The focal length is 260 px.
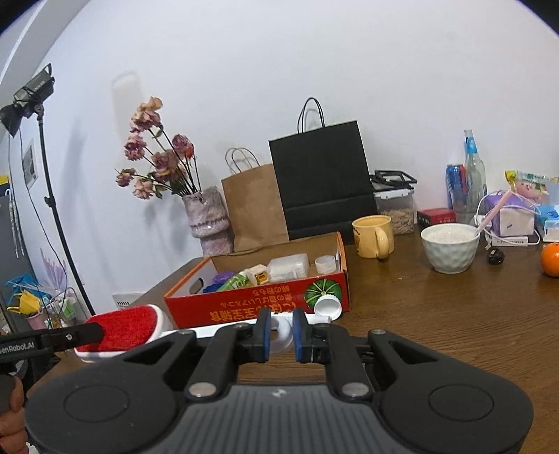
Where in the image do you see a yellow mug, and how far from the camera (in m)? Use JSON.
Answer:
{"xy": [374, 236], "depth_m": 0.541}

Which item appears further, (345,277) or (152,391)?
(345,277)

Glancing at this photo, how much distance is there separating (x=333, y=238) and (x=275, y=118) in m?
0.437

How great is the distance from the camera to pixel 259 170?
0.761 metres

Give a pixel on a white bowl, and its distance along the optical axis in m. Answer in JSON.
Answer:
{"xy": [449, 249], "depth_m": 0.369}

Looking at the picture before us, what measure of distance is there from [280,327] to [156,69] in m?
1.122

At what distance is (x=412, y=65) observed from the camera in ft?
1.811

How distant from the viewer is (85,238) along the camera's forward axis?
1235 mm

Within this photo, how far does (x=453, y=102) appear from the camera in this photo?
0.554 meters

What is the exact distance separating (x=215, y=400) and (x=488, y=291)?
43.2 centimetres

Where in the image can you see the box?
(258,308)

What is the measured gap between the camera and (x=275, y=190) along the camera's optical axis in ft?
2.478

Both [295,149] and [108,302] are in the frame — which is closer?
[295,149]

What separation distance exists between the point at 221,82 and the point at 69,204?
4.013ft

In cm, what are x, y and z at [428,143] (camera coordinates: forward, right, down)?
(63.3, 43.7, -32.3)

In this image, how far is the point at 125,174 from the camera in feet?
2.567

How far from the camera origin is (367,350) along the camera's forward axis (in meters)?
0.084

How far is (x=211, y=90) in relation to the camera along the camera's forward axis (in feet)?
2.470

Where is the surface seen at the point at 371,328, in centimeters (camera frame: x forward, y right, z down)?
(33.7, 12.6, 10.7)

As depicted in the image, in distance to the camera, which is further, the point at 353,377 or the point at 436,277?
the point at 436,277
